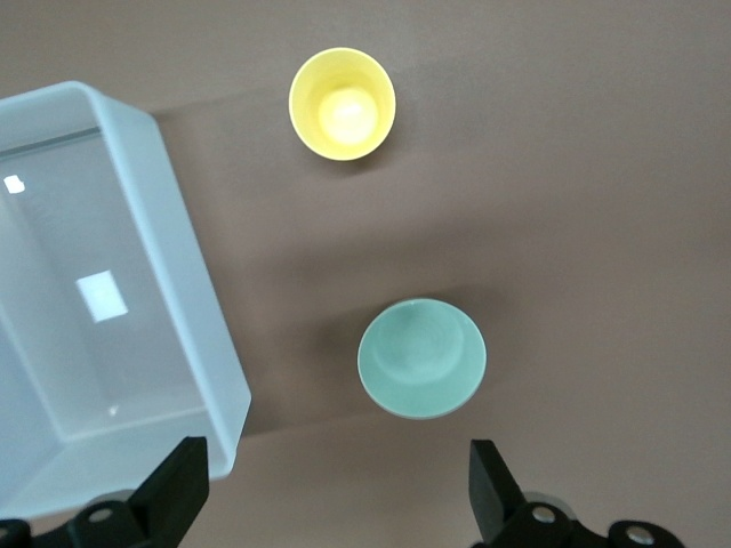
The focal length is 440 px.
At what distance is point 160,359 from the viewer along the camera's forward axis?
44.9 cm

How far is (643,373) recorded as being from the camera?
1.507 ft

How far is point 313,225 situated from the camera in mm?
415

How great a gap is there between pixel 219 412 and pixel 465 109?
334mm

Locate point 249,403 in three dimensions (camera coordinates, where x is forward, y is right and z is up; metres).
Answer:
(0.452, -0.122, -0.128)

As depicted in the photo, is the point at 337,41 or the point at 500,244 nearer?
the point at 337,41

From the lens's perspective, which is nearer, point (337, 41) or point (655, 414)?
point (337, 41)

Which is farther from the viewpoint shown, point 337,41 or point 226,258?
point 226,258

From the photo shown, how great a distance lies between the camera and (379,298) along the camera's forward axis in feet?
1.426

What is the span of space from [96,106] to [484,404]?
1.414ft

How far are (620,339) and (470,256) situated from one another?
182mm

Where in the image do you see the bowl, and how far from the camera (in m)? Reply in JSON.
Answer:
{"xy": [420, 357], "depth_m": 0.454}

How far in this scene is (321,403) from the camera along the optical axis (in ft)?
1.531

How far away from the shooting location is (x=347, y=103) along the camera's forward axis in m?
0.379

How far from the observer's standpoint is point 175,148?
39.3 centimetres

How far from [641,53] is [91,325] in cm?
56.5

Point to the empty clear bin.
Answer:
[187,275]

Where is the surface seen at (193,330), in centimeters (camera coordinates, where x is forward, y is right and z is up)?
(36.2, -14.4, -4.2)

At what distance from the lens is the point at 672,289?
0.432 meters
